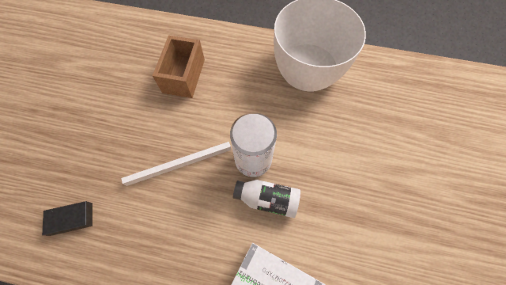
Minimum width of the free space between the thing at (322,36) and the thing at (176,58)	6 inches
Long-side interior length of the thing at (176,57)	3 inches
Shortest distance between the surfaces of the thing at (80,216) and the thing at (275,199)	9 inches
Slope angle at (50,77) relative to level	0 degrees
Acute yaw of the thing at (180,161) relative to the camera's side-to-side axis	20 degrees
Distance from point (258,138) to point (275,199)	4 inches
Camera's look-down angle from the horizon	68 degrees
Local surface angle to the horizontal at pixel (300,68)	89 degrees
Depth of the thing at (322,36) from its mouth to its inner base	4 inches
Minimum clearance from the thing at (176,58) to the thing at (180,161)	5 inches
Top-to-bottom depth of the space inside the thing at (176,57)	2 inches
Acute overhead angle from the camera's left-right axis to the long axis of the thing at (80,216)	13 degrees
